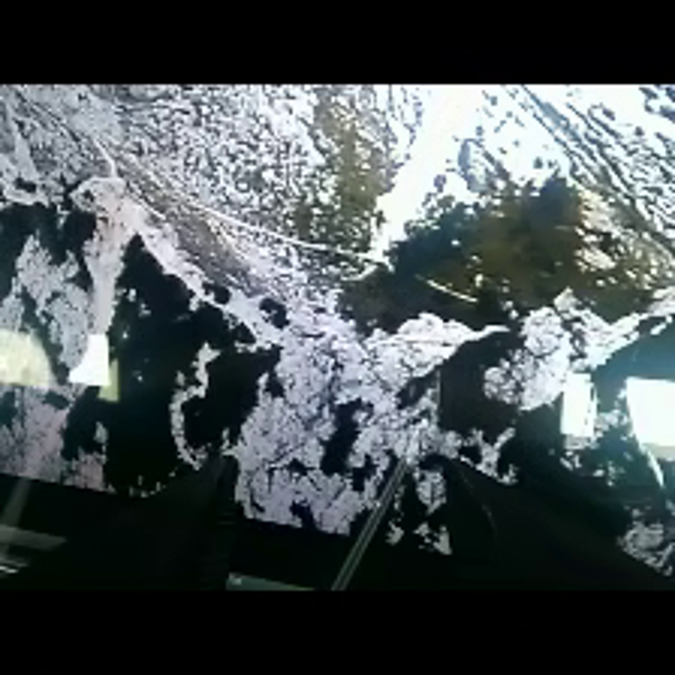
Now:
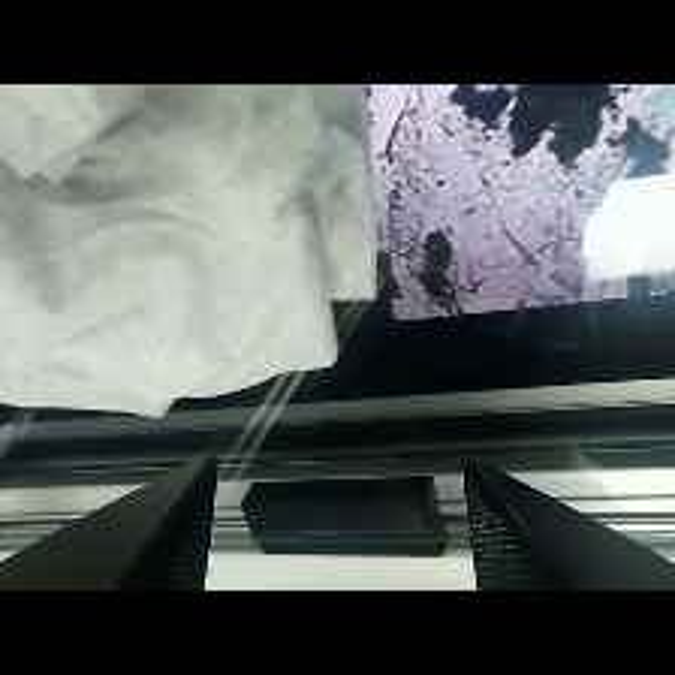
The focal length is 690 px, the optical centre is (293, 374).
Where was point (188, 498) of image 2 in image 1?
on the gripper
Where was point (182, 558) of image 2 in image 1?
on the gripper
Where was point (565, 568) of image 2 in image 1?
on the gripper
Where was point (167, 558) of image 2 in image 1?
on the gripper
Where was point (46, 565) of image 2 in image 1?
on the gripper
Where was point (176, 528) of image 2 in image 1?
on the gripper
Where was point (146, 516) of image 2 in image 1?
on the gripper
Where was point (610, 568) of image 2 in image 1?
on the gripper
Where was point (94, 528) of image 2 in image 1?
on the gripper
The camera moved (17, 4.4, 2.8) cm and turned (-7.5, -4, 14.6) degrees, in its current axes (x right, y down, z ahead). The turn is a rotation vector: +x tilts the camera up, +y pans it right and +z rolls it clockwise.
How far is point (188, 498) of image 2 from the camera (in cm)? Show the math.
Same point in image 1: it moves with the camera, so can't triangulate
Estimated depth ≈ 13.8 cm
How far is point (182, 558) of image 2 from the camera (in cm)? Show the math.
Same point in image 1: it moves with the camera, so can't triangulate
Estimated depth ≈ 13.9 cm
